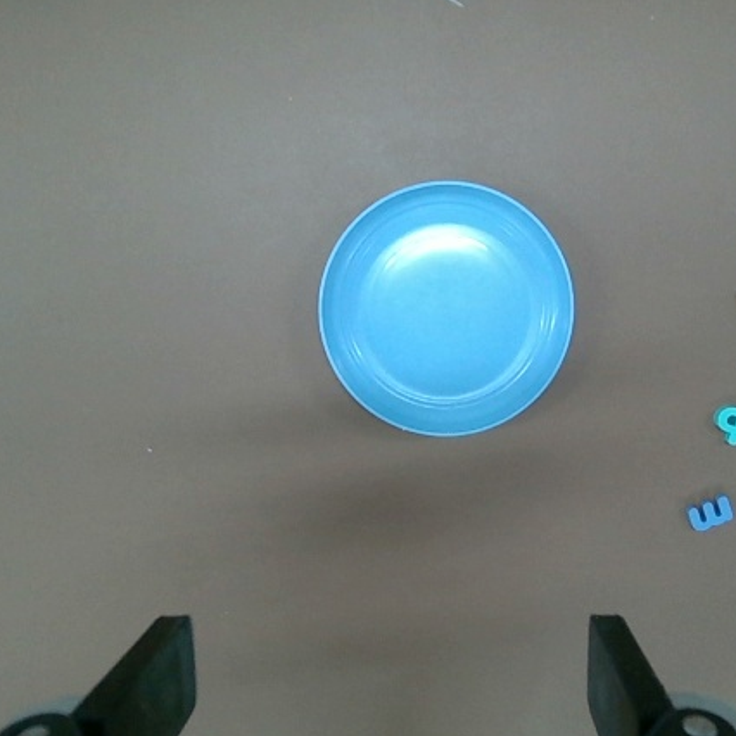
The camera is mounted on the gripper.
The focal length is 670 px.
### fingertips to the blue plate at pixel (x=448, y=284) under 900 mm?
Yep.

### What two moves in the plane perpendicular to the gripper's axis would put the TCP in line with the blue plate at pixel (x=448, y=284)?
Right 20 mm / up 103 mm.

